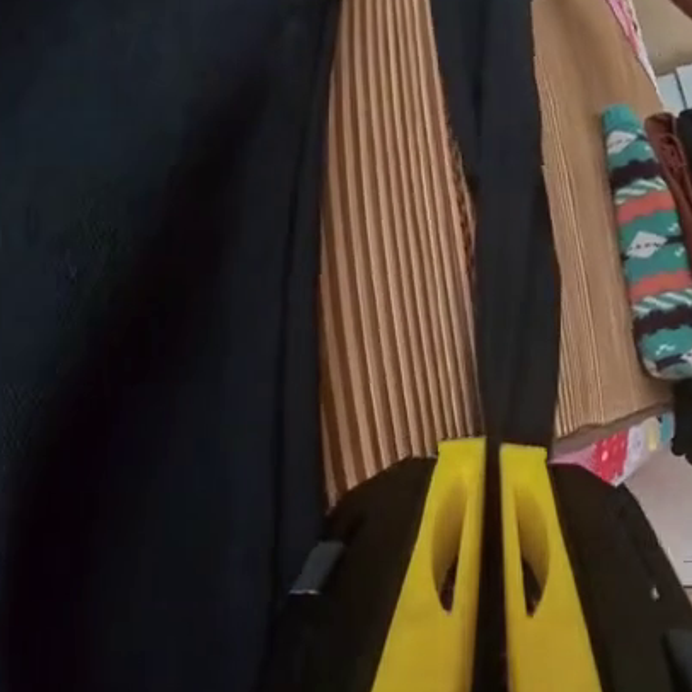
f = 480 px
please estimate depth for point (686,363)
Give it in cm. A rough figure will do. 44 centimetres
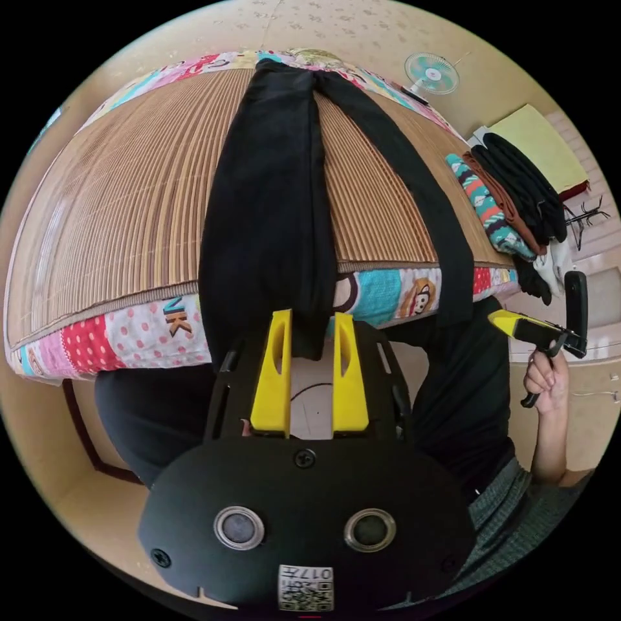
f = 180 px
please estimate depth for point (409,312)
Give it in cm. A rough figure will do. 25 centimetres
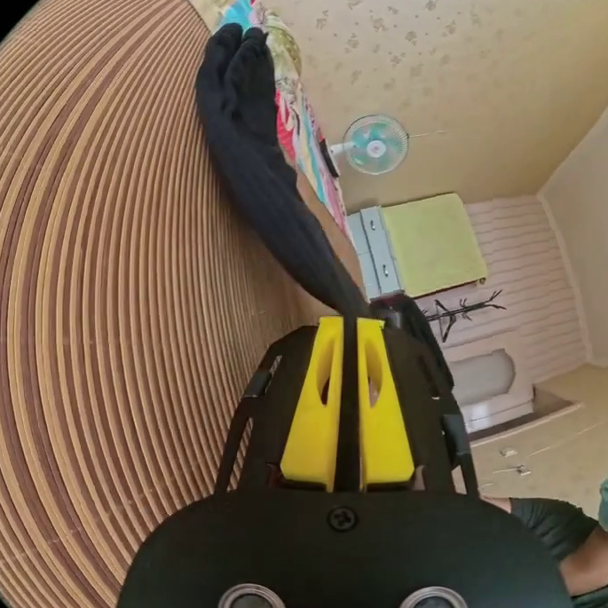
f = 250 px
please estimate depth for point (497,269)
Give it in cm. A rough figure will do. 228 centimetres
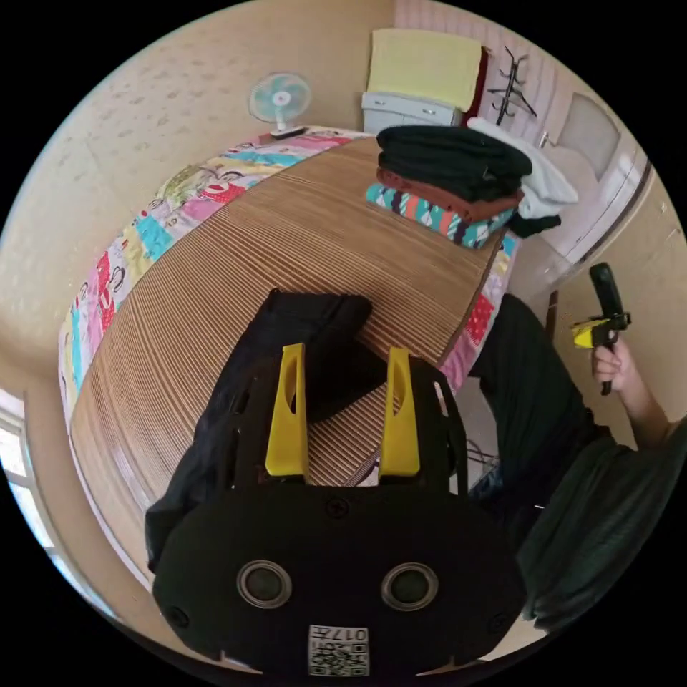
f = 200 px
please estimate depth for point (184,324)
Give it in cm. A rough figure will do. 37 centimetres
